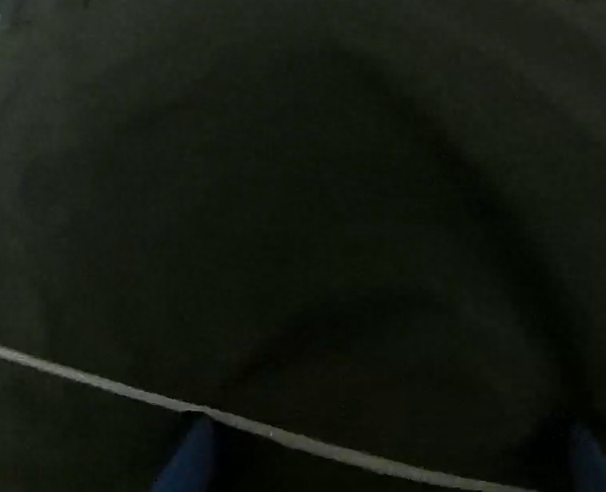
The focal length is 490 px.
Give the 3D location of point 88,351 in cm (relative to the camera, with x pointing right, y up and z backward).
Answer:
(-5.9, -2.7, -12.2)

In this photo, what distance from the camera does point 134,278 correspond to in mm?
121

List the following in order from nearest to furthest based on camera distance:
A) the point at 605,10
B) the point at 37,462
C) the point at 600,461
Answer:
the point at 600,461, the point at 605,10, the point at 37,462

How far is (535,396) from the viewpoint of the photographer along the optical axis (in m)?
0.091

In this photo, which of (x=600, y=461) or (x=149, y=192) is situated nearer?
(x=600, y=461)

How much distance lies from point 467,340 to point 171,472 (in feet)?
0.220

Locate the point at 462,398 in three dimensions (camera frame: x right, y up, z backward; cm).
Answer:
(3.3, -3.2, -9.5)

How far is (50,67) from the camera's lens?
0.479 ft

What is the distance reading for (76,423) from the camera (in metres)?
0.119

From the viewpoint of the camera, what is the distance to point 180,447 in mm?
96

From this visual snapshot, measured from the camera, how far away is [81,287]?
0.412ft

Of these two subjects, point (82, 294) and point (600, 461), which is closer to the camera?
point (600, 461)

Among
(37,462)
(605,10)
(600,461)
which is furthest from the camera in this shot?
(37,462)

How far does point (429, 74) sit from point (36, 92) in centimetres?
12.9

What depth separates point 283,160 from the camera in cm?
11.5

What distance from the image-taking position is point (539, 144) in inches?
3.76

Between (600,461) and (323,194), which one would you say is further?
(323,194)

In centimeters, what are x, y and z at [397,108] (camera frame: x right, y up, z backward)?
(2.1, 3.2, -10.7)

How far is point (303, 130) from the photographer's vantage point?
0.115m

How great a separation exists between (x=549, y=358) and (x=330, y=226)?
0.184ft

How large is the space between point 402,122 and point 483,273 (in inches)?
1.52

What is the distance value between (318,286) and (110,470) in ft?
0.244

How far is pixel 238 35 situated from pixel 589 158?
94mm
